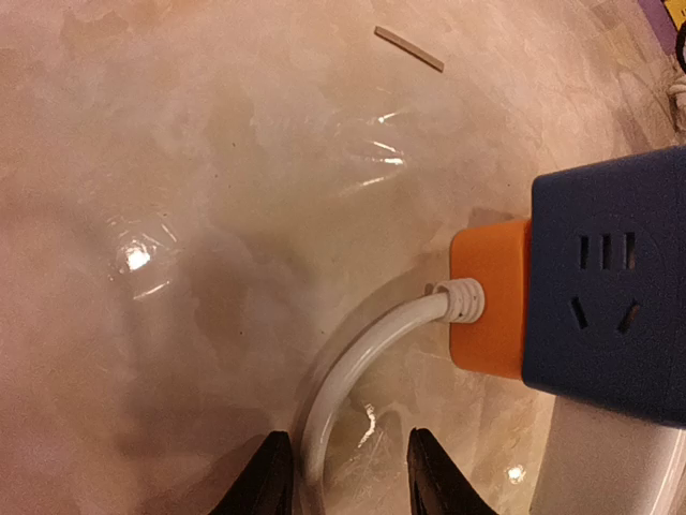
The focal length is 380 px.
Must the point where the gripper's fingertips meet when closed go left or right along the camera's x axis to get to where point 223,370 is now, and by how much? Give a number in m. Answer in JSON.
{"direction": "left", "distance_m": 0.033}

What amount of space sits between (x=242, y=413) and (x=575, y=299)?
89 millimetres

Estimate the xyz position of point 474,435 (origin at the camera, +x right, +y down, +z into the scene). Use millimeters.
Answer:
(47, 64, 123)

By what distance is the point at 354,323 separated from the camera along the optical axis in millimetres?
108

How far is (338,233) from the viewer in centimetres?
10.8

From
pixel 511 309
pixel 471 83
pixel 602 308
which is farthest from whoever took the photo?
pixel 471 83

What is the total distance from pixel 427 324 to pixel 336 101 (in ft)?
0.250

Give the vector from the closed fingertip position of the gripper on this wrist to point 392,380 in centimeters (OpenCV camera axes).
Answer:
(1.4, -1.3, 1.7)

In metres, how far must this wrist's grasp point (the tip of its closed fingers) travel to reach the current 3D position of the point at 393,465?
0.026

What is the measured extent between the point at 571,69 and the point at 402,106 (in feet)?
0.456

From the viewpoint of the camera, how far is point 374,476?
10.6 cm

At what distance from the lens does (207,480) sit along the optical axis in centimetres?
8.7

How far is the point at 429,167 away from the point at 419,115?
0.064 ft

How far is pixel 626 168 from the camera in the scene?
0.065 metres

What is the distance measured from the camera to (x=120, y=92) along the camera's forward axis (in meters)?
0.086

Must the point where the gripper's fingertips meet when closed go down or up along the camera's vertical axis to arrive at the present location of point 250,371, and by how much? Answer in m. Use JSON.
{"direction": "up", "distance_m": 0.021}

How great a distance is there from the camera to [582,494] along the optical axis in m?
0.072

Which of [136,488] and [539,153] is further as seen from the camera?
[539,153]

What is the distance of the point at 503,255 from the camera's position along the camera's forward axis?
0.098 meters

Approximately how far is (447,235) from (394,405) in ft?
0.189

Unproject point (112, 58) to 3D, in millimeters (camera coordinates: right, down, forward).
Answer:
(-68, -58, 85)

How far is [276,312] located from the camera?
10.0 centimetres

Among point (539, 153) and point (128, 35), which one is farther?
point (539, 153)

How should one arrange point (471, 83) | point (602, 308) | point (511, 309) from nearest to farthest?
point (602, 308) → point (511, 309) → point (471, 83)

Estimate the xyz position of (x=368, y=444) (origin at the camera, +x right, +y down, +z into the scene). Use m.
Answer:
(0.007, 0.057, 0.107)
